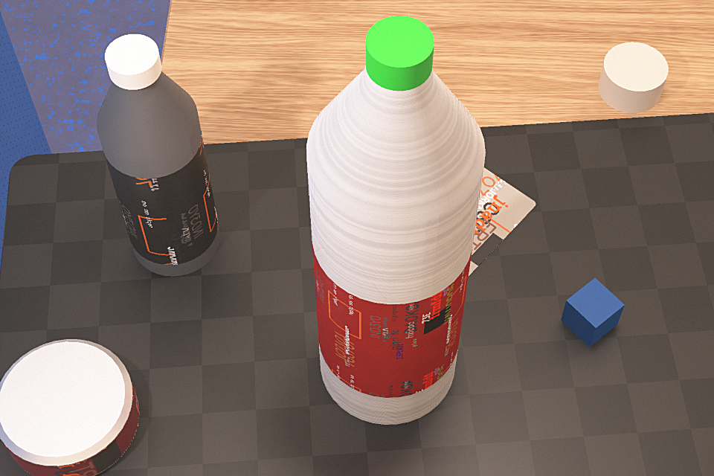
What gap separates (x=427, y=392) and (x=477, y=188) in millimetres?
193

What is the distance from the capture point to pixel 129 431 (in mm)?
750

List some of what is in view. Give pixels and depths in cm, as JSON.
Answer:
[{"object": "bottle", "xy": [157, 161], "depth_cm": 72.0}]

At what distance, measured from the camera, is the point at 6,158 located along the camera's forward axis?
1.287 m

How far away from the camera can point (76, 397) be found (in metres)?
0.743

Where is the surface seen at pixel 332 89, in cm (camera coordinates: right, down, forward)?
(-1.8, -11.2, 91.9)

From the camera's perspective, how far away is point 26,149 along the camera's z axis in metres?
1.358

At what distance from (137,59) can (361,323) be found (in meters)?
0.193

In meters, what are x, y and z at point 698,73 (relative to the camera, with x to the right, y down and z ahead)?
(0.259, -0.125, 0.926)

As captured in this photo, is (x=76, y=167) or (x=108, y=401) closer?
(x=108, y=401)

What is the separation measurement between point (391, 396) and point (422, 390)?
20 millimetres

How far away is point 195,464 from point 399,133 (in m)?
0.303

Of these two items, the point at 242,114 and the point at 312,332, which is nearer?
the point at 312,332

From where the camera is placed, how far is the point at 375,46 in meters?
0.530

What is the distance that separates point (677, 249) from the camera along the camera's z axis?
2.755ft

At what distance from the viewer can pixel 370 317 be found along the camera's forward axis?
655 millimetres

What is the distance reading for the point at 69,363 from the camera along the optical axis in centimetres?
75.6

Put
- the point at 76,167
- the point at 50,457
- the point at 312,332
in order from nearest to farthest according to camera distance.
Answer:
the point at 50,457 < the point at 312,332 < the point at 76,167
